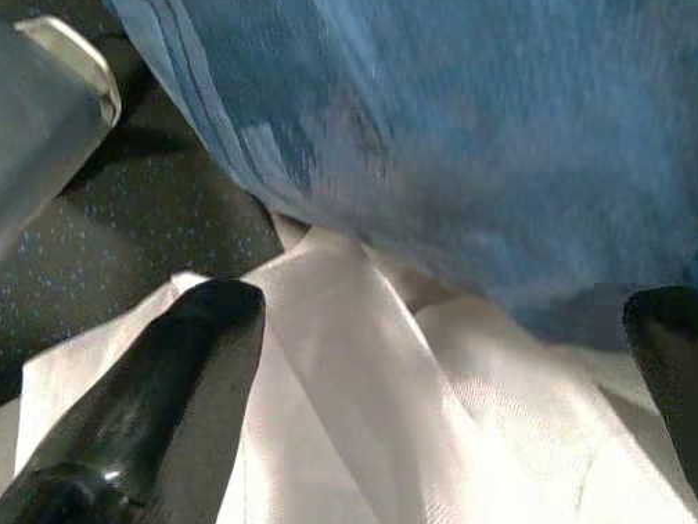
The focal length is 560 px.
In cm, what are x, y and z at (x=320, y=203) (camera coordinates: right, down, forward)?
(-1.0, -2.2, 20.9)

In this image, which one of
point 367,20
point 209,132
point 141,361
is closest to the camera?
point 141,361

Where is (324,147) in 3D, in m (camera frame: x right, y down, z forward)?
(-0.007, -0.035, 0.169)

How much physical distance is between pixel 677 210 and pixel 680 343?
0.080 ft

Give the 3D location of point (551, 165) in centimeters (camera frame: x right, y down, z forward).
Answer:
(3.8, -1.8, 10.2)

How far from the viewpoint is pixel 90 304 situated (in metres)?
0.649

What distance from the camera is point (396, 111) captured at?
0.399 feet

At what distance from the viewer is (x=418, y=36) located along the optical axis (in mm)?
102

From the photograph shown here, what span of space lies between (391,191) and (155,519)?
108 mm

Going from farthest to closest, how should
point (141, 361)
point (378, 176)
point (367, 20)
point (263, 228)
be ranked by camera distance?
1. point (263, 228)
2. point (378, 176)
3. point (367, 20)
4. point (141, 361)

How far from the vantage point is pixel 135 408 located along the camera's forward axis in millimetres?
63

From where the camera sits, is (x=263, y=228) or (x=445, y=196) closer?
(x=445, y=196)

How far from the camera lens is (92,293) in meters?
0.645

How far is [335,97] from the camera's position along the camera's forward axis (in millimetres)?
139

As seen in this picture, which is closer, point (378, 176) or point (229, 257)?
point (378, 176)

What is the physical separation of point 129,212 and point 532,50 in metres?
0.603

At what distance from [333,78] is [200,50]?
0.089 metres

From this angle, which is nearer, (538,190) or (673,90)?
(673,90)

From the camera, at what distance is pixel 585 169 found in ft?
0.322

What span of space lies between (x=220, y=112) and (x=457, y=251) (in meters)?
0.120

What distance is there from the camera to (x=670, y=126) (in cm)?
8.3

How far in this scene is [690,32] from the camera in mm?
70

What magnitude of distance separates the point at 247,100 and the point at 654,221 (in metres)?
0.141
